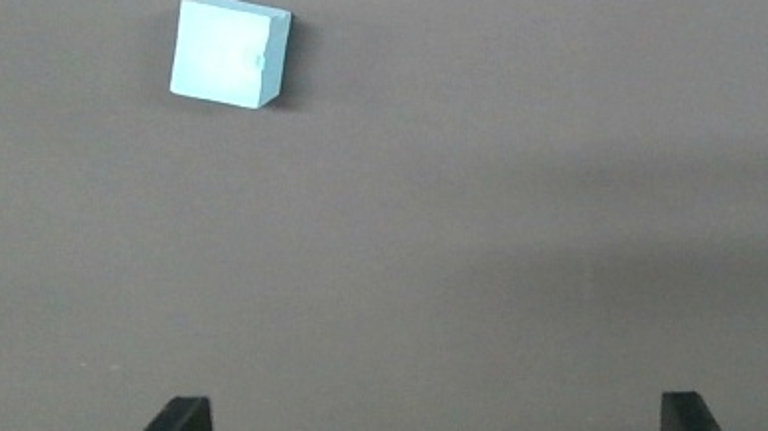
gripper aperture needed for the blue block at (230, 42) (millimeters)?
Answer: 70 millimeters
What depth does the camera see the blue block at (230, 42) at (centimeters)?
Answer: 49.5 centimeters
